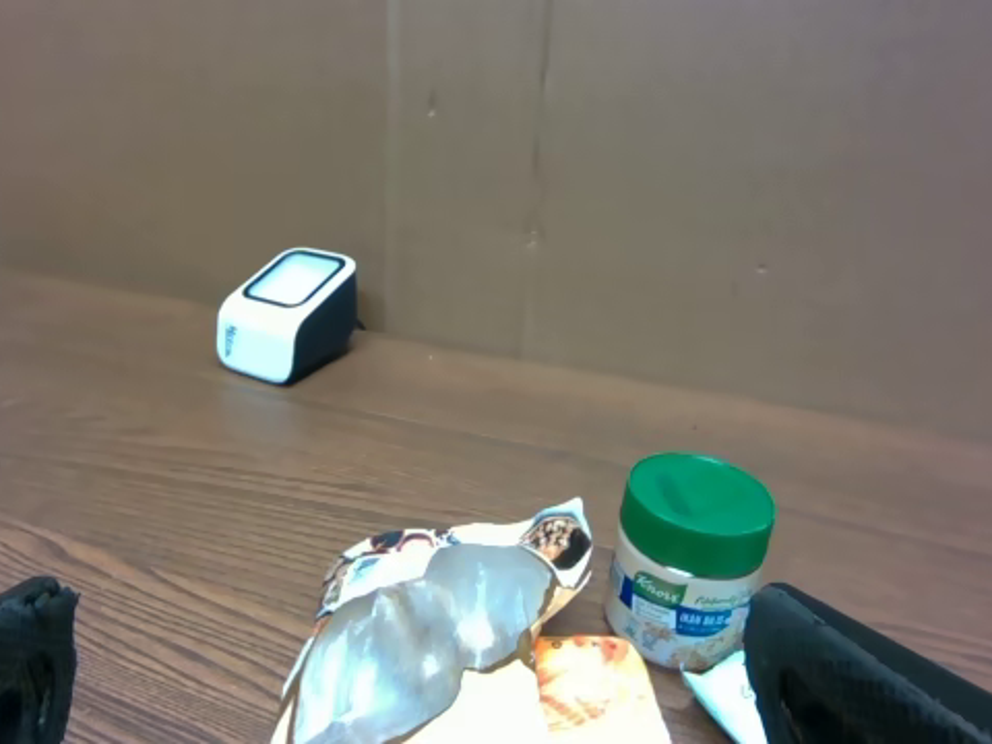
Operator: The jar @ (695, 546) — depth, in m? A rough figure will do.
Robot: About 0.28 metres
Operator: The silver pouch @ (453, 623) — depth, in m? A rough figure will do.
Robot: About 0.29 metres
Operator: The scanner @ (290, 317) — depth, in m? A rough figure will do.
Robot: About 0.57 metres
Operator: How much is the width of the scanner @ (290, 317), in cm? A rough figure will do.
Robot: About 12 centimetres
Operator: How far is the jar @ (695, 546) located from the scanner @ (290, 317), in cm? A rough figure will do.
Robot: About 38 centimetres
